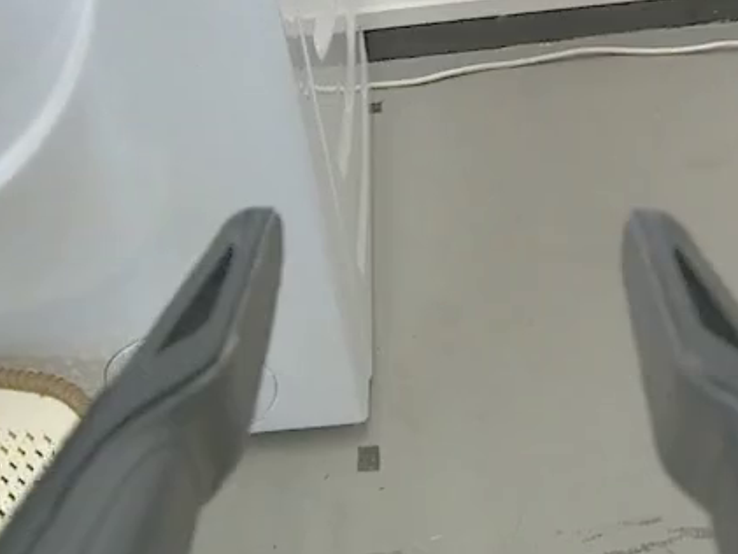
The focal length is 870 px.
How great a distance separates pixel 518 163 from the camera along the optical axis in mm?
869

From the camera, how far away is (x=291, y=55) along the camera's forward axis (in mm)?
423

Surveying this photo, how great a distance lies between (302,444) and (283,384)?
0.298ft

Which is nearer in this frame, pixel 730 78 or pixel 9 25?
pixel 9 25

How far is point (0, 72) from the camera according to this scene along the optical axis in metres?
0.447

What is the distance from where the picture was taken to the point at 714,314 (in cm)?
9.3

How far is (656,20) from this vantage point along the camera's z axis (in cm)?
97.8

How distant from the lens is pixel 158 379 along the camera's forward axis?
0.088 m

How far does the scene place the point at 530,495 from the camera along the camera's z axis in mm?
616

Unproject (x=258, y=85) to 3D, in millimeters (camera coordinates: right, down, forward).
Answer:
(-56, -97, 432)

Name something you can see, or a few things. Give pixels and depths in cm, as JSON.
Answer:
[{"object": "white washing machine", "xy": [102, 0], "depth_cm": 39.9}]

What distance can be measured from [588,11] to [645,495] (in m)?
0.599

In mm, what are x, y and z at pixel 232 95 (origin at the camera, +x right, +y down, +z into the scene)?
(-69, -92, 435)

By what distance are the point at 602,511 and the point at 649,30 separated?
622mm

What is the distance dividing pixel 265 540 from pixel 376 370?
0.519 feet

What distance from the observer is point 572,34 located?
0.998m

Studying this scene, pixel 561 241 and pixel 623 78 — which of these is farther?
pixel 623 78

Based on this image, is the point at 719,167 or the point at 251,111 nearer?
the point at 251,111
